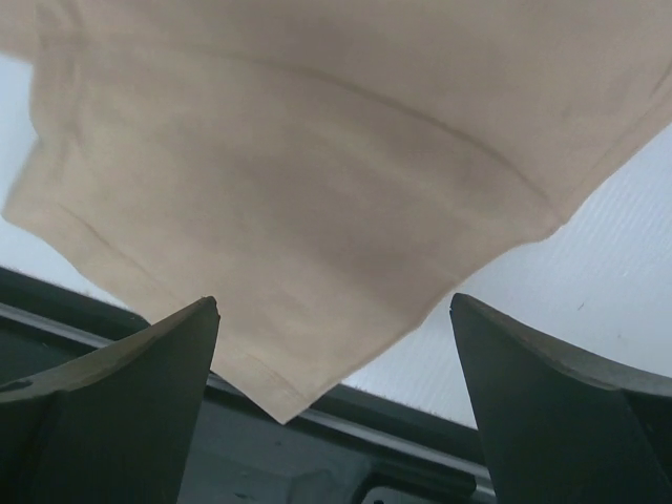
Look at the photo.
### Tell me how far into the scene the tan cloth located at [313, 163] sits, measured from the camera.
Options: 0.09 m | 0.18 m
0.18 m

